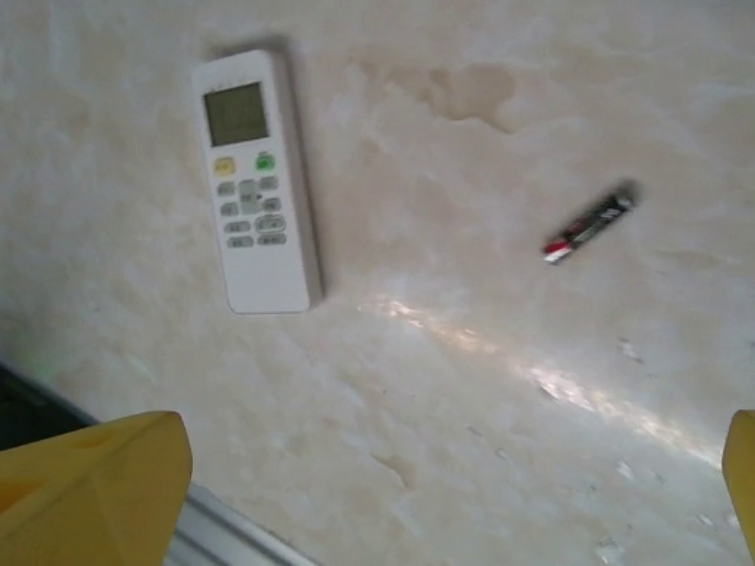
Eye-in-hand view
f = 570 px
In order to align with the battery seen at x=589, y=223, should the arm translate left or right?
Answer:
right
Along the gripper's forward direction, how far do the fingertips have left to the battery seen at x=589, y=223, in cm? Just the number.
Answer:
14.3
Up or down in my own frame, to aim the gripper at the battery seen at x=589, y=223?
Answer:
down
